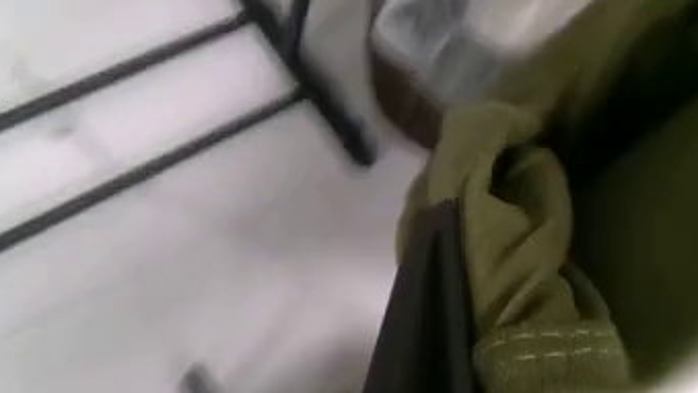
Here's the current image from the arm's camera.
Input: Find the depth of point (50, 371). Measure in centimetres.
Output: about 79.2 cm
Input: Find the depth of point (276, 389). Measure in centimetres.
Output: about 83.1 cm
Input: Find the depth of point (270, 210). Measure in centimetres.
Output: about 92.0 cm
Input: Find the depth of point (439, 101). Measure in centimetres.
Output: about 83.4 cm
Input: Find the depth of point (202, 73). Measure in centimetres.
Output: about 97.3 cm
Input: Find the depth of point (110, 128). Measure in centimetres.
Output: about 91.8 cm
